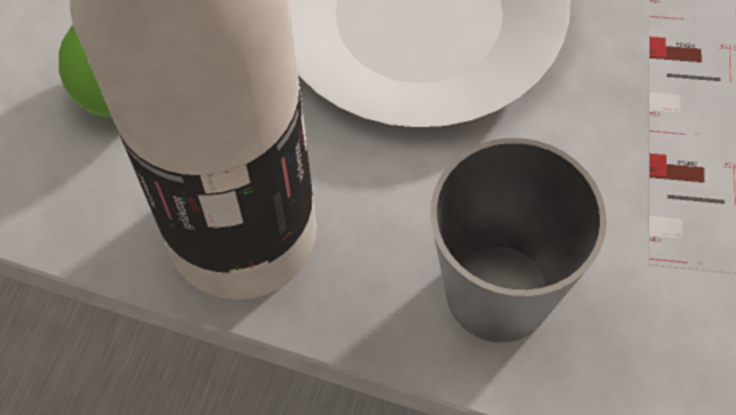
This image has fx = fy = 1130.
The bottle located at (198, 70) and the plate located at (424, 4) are 12.6 inches apart.
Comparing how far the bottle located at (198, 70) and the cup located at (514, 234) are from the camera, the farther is the cup.
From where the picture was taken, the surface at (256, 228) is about 22.3 inches away.
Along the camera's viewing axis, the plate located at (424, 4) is 28.5 inches out.
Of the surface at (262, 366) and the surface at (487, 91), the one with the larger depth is the surface at (262, 366).
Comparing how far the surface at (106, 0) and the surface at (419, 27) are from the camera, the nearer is the surface at (106, 0).
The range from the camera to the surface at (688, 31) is 28.2 inches.
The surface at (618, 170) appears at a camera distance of 26.6 inches.
